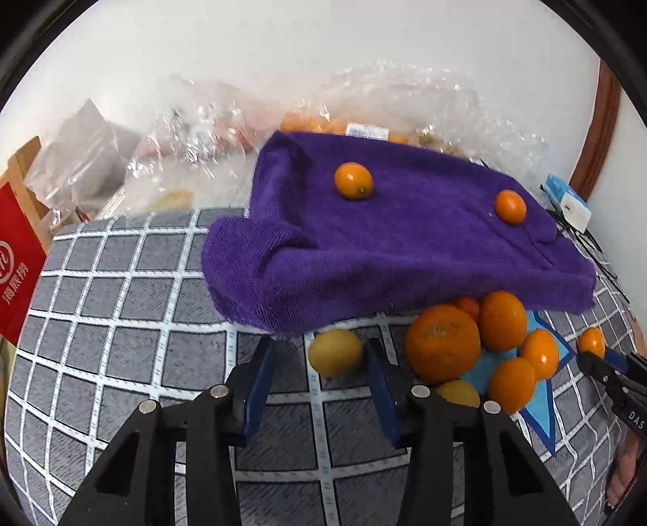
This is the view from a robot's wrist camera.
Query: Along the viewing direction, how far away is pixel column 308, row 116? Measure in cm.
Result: The depth is 29.7 centimeters.
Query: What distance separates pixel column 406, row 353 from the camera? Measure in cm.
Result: I'd estimate 11.7 centimeters.
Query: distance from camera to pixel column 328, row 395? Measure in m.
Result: Close to 0.110 meters.
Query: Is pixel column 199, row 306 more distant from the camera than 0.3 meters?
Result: No.
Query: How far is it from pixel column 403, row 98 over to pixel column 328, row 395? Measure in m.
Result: approx 0.404 meters
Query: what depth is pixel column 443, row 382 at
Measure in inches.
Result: It's roughly 4.1 inches from the lens.
